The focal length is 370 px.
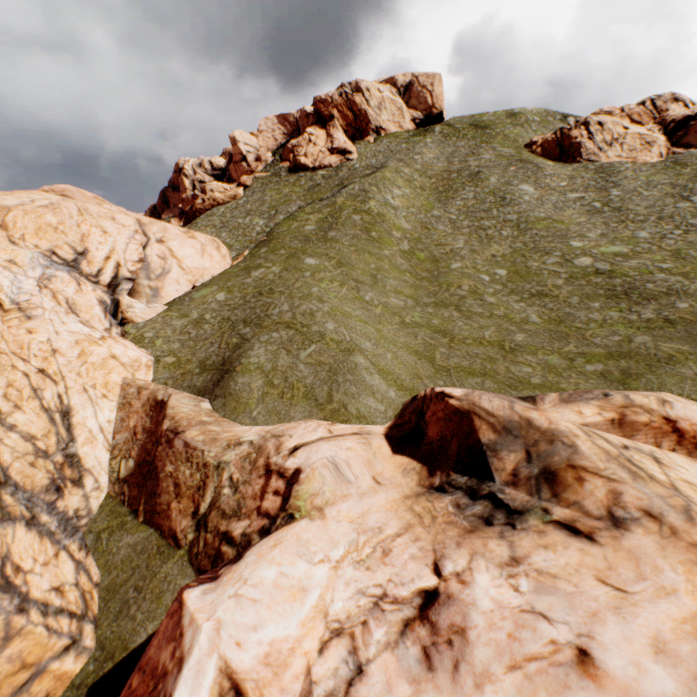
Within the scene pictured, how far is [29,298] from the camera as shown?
54.2 ft

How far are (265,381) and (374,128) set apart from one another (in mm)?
67384

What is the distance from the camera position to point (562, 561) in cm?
808

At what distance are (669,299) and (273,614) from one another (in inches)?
990

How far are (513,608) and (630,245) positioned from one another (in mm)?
29948

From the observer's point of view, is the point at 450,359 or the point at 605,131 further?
the point at 605,131

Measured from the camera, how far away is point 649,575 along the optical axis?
737 cm

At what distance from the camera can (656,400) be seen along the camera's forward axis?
12124mm

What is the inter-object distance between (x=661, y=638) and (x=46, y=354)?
65.7 ft

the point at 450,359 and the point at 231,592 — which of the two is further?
the point at 450,359

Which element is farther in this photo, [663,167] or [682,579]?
[663,167]

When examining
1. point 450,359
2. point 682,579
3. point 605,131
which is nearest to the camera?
point 682,579

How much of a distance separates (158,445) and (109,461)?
10.6 feet

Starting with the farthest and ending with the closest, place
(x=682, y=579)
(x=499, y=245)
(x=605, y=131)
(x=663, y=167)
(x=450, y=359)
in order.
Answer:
(x=605, y=131) → (x=663, y=167) → (x=499, y=245) → (x=450, y=359) → (x=682, y=579)

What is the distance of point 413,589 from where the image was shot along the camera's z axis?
7.95m

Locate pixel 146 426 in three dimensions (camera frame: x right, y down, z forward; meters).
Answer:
(-8.87, 3.43, 16.11)

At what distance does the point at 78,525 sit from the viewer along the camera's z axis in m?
12.3

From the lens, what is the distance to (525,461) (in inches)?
427

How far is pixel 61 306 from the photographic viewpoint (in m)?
18.5

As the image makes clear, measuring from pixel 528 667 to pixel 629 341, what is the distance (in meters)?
18.0

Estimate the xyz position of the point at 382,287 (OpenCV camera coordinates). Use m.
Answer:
(2.40, -4.37, 25.97)

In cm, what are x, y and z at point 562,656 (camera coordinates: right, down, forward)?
(341, 490, 591)

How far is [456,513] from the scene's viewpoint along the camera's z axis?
999cm
